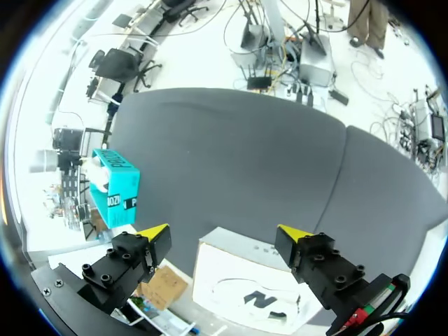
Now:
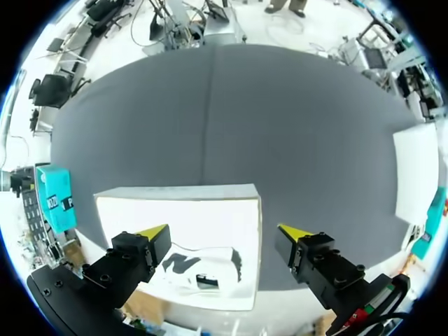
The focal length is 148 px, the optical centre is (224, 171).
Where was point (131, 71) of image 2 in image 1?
[255, 106]
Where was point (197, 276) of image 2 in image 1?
[272, 311]
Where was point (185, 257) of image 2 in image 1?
[265, 295]
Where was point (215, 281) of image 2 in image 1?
[282, 315]
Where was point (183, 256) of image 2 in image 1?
[263, 294]
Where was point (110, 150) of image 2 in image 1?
[217, 189]
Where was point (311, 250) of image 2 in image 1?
on the gripper
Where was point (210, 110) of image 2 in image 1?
[332, 198]
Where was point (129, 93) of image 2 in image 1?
[253, 137]
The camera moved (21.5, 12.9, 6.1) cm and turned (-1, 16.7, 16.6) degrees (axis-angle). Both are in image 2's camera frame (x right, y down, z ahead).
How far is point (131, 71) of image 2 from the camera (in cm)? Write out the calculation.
In image 1: (255, 106)
Lens distortion: too large to triangulate
Depth by eye ~ 32.0 cm
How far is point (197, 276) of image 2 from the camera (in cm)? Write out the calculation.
In image 1: (272, 311)
Lens distortion: too large to triangulate
Depth by eye ~ 24.6 cm
